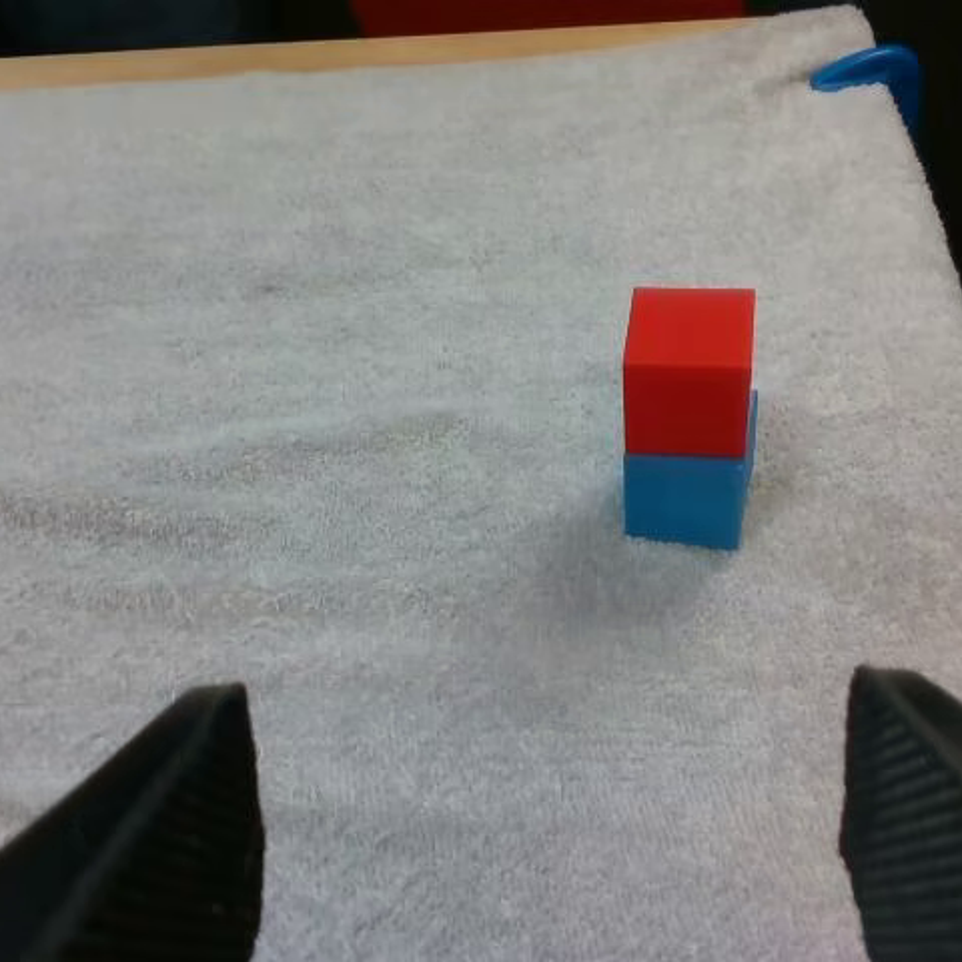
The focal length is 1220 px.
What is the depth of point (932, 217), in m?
0.539
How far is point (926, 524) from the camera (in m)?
0.419
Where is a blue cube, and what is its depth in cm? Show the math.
Position in the image: (680, 500)
Edge pixels: (623, 463), (749, 471)
Size in pixels = √((749 − 623)² + (471 − 463)²) = 126 px
Actual size ≈ 4.1 cm
Distance = focal length × actual size / size in pixels = 1220 × 4.1 / 126 = 39.7 cm
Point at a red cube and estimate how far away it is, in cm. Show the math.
Position in the image: (690, 341)
Edge pixels: (684, 454), (691, 289)
Size in pixels = √((691 − 684)² + (454 − 289)²) = 165 px
Actual size ≈ 5.3 cm
Distance = focal length × actual size / size in pixels = 1220 × 5.3 / 165 = 39.2 cm
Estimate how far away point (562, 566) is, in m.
0.420
